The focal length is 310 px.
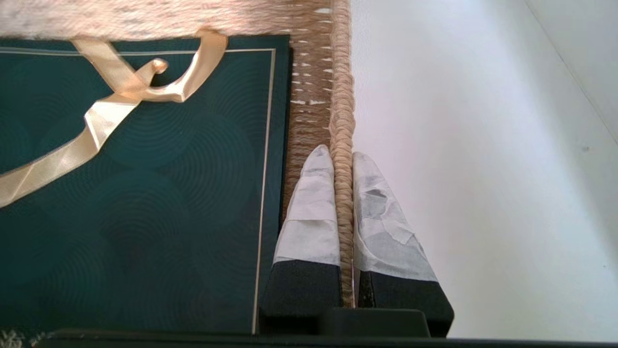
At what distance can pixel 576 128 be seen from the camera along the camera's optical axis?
26.5cm

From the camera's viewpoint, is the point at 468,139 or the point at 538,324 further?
the point at 468,139

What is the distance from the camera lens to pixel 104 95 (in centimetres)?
25.0

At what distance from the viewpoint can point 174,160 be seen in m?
0.233

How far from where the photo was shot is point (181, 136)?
23.7 cm

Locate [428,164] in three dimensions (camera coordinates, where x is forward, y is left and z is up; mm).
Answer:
(258, -98, 9)

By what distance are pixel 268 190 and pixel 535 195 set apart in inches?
8.07

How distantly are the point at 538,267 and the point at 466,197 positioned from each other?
6.5 centimetres

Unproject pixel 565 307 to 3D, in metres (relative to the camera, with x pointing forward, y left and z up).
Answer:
(0.198, -0.162, -0.084)

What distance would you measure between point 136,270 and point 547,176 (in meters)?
0.317

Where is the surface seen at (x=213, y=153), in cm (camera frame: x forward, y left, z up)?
(23.1, 7.2, 1.7)

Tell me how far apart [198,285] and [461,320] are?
0.173 metres

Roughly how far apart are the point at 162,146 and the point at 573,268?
0.303 m

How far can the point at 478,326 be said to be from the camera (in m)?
0.199

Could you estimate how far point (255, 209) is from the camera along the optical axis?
0.216m

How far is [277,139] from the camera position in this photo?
226 millimetres

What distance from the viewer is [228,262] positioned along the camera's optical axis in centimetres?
20.8

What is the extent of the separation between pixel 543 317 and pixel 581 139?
157 millimetres

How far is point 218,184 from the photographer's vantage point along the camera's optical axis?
8.82 inches
